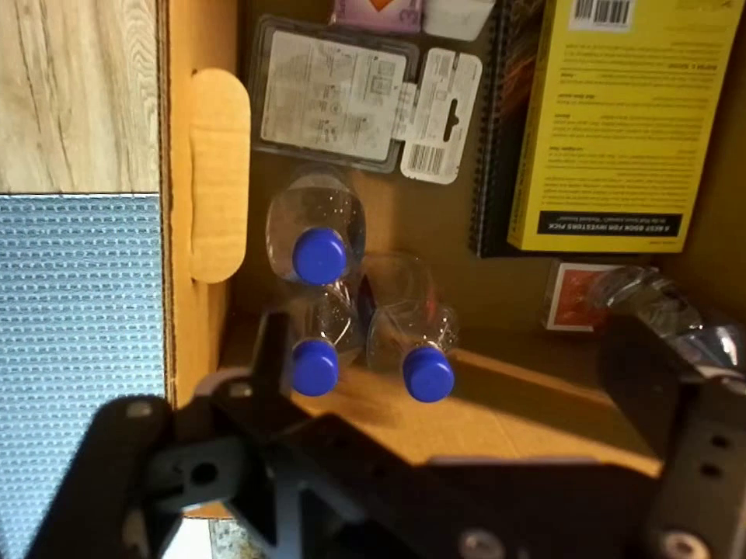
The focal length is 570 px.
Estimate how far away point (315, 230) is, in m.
0.33
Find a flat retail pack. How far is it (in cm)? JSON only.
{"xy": [336, 94], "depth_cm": 43.7}
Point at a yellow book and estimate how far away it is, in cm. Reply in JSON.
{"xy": [618, 132], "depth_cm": 44.4}
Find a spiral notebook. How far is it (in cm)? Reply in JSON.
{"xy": [493, 154], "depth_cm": 47.7}
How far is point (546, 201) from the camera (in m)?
0.46
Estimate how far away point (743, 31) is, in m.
0.43
